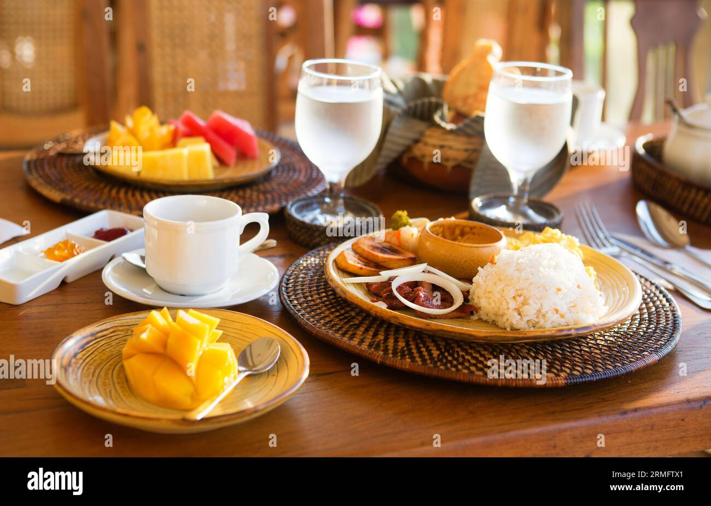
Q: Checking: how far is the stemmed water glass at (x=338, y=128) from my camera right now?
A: about 1083 mm
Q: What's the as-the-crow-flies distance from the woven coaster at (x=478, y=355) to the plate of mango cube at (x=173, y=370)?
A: about 243 mm
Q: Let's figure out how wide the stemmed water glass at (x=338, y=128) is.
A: about 84 mm
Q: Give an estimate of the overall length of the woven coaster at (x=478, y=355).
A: about 301 mm
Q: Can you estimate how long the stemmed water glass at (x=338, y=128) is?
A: about 163 mm
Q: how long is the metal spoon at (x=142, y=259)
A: about 137 mm
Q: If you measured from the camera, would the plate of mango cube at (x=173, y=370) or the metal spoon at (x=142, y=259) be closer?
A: the plate of mango cube
